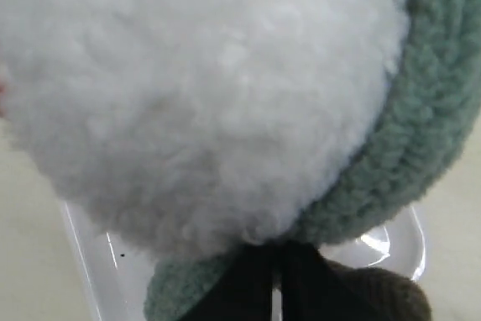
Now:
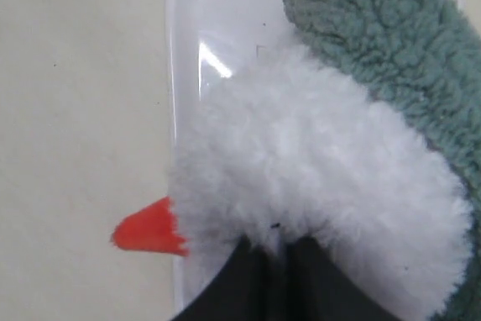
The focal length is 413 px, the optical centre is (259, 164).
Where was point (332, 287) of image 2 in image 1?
on the gripper
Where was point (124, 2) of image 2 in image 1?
out of view
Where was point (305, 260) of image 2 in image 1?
on the gripper
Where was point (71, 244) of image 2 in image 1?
out of view
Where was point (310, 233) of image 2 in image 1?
moved
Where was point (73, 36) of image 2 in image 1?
out of view
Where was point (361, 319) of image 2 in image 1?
on the gripper
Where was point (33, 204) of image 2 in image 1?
out of view
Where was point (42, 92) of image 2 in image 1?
out of view
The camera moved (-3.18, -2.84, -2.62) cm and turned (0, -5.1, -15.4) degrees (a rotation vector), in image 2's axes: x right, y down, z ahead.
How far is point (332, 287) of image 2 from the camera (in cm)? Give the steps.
Match in image 1: it moves with the camera, so can't triangulate
Depth by eye ≈ 8.3 cm
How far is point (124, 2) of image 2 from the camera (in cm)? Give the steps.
Match in image 1: out of view, so can't triangulate
Depth by eye ≈ 29.8 cm
